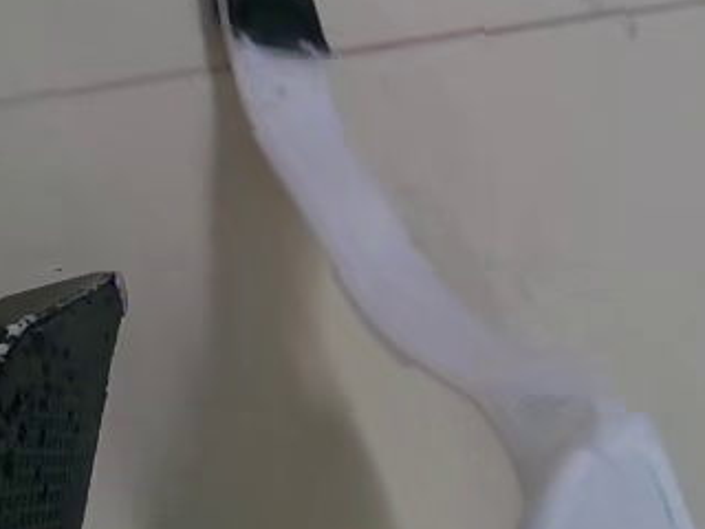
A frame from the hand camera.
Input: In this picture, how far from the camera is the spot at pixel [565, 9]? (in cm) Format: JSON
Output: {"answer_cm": 29.0}
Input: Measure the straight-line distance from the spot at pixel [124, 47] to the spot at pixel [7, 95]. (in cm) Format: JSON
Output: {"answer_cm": 2.7}
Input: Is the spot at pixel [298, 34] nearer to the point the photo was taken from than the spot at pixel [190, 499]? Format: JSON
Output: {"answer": false}
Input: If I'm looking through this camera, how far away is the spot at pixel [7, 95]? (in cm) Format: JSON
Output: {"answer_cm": 14.8}
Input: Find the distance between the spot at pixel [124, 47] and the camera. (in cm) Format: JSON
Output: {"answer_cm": 16.7}
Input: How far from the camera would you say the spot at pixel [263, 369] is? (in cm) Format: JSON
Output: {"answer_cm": 16.3}
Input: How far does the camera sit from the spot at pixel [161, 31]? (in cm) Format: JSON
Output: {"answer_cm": 17.4}
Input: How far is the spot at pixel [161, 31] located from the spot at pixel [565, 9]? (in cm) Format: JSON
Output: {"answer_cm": 16.5}
